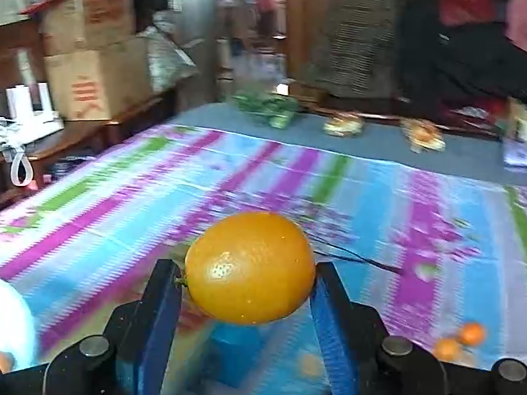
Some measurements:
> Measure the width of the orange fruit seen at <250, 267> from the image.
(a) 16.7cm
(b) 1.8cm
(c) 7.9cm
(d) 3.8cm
d
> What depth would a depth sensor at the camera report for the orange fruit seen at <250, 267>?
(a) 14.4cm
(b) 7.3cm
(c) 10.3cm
c
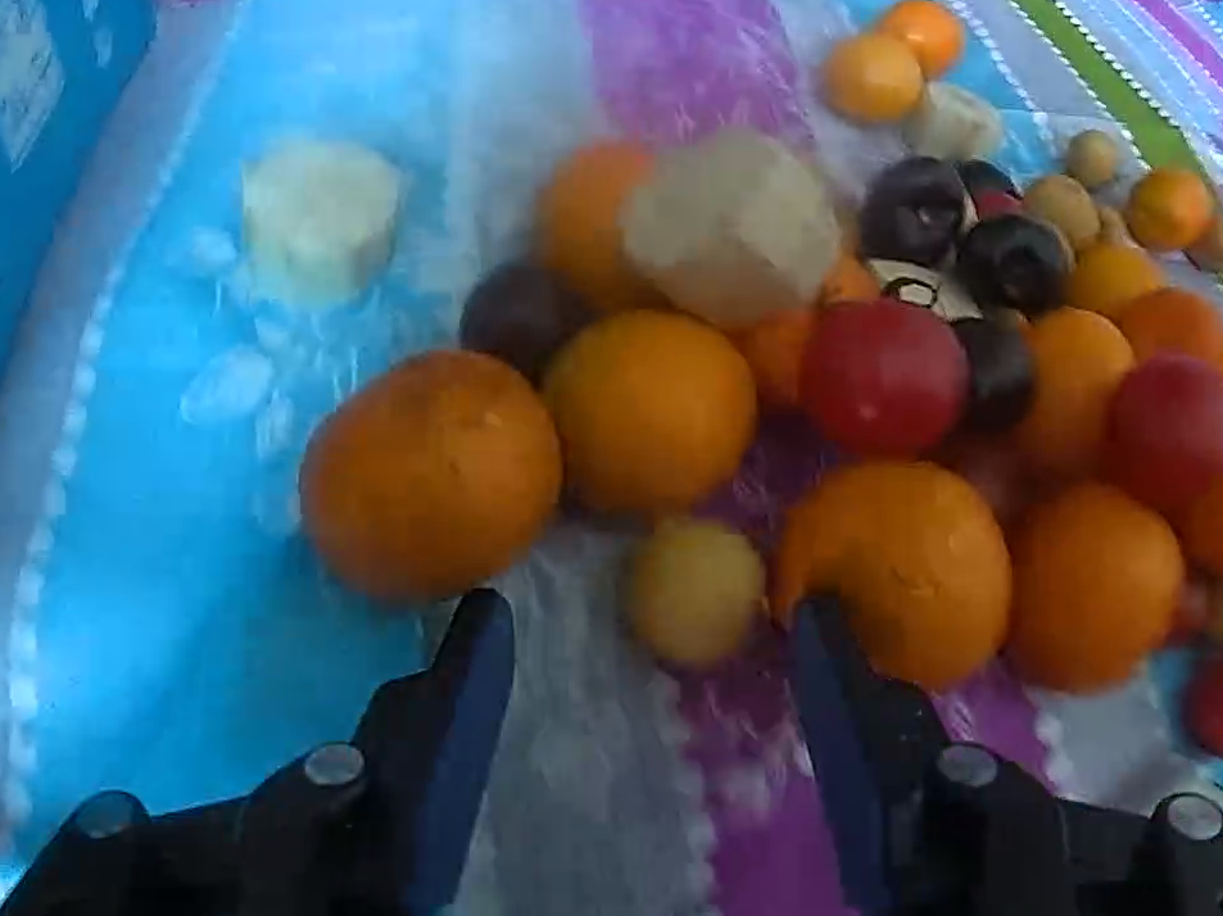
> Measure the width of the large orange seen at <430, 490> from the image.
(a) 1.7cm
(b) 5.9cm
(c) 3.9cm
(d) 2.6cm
c
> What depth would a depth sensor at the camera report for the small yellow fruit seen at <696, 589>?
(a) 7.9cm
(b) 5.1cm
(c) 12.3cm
c
